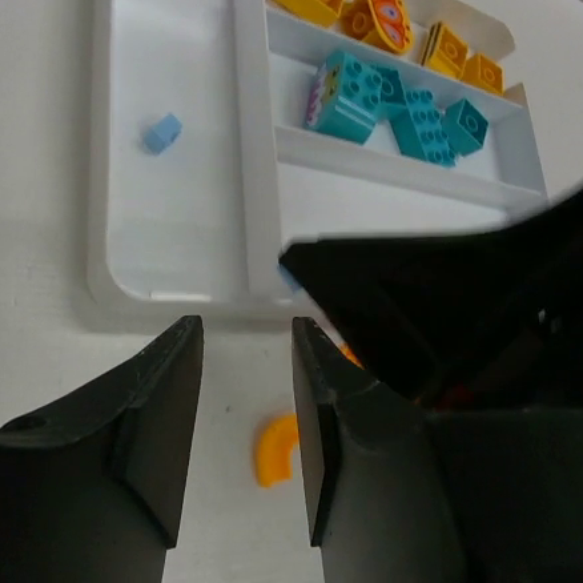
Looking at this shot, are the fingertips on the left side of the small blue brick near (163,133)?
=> no
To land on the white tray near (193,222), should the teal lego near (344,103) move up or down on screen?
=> down
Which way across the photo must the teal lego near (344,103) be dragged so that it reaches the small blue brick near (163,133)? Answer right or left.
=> left
